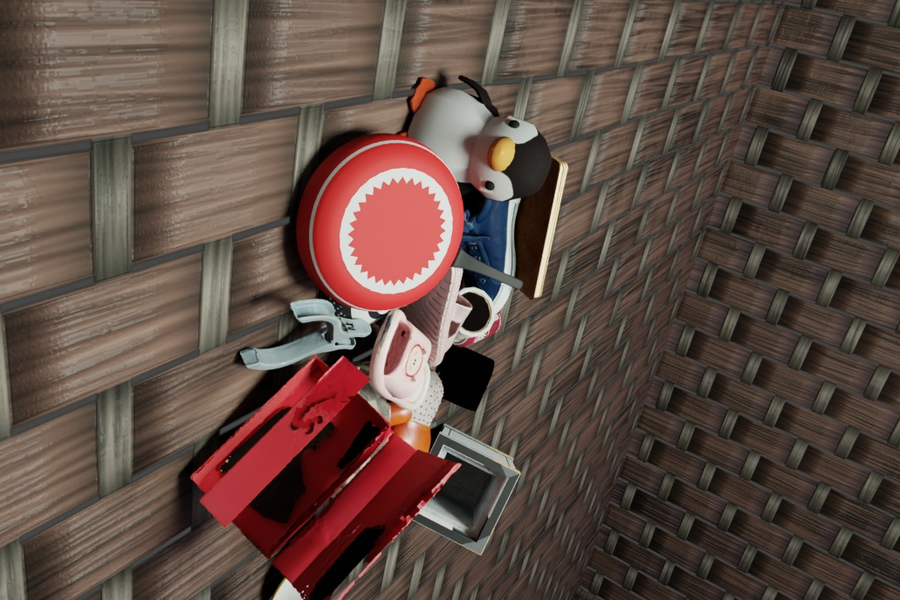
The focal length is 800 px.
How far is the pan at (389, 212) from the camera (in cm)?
97.6
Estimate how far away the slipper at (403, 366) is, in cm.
110.3
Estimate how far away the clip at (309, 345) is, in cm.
92.6
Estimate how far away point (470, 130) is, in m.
0.950
